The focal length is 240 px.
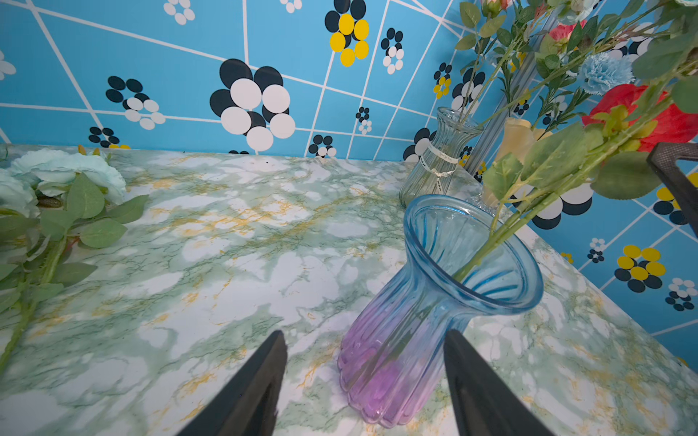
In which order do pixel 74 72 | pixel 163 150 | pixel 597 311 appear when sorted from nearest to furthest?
pixel 74 72 → pixel 163 150 → pixel 597 311

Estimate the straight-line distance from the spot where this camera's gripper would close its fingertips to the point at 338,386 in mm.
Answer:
234

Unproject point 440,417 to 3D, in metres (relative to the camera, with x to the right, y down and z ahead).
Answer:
(0.093, 0.232, 0.284)

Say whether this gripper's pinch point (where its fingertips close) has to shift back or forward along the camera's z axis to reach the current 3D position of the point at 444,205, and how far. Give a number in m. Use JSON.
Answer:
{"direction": "forward", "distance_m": 0.118}

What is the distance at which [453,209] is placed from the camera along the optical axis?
0.709 ft

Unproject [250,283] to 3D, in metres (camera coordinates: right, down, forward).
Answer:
(-0.151, 0.101, 0.335)

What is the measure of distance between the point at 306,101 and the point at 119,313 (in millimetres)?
457

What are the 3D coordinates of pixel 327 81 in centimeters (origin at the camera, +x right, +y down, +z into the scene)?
(-7.3, -25.8, 54.2)

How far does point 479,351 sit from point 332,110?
1.746 feet

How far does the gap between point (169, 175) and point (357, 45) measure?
1.445ft

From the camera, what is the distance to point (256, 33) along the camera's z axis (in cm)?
43.6

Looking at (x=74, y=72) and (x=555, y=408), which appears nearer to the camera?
(x=555, y=408)

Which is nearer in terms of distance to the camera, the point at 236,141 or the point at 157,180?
the point at 157,180

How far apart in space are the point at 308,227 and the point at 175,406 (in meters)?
0.269

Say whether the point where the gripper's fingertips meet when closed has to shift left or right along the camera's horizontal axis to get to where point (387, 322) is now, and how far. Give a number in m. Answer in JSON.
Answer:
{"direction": "right", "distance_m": 0.023}

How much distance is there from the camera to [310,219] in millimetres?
462

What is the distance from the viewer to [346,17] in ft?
1.588

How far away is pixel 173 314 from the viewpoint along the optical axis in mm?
281

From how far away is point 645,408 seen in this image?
0.374 meters

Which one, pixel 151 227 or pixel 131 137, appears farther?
pixel 131 137

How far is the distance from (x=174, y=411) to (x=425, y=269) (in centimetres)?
26.4

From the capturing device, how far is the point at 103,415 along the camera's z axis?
0.690 feet

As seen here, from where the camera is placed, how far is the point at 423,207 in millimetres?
200

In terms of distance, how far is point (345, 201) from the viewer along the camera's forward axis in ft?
1.768

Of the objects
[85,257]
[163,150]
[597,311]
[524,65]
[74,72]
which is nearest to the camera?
[85,257]

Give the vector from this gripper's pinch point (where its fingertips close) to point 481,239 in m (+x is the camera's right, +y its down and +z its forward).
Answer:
(0.104, -0.023, 0.116)

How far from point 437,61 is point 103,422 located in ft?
2.556
